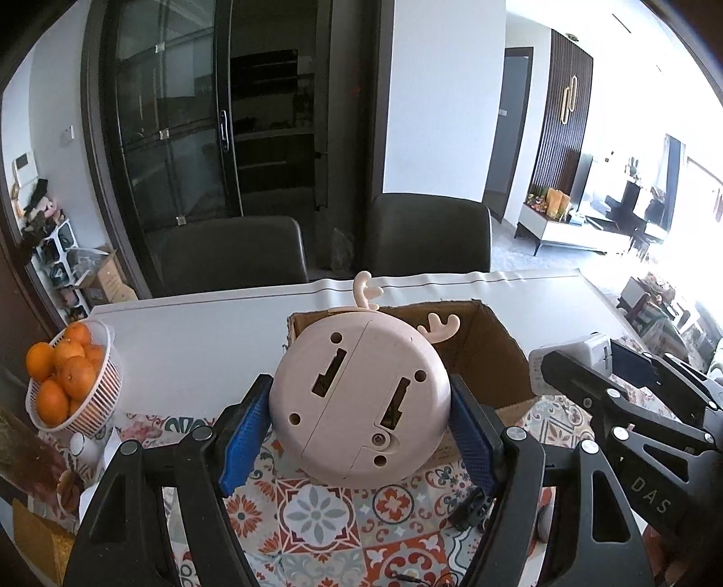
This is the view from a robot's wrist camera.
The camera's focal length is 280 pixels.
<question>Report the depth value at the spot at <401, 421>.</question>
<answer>89 mm</answer>
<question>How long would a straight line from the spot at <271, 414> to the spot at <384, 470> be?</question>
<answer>47 mm</answer>
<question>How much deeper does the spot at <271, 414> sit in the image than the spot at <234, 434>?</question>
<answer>23 mm</answer>
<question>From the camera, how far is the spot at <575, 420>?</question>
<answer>335 mm</answer>
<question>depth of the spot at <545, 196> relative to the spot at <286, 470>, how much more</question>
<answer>1843 mm</answer>
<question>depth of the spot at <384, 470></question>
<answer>85 mm</answer>
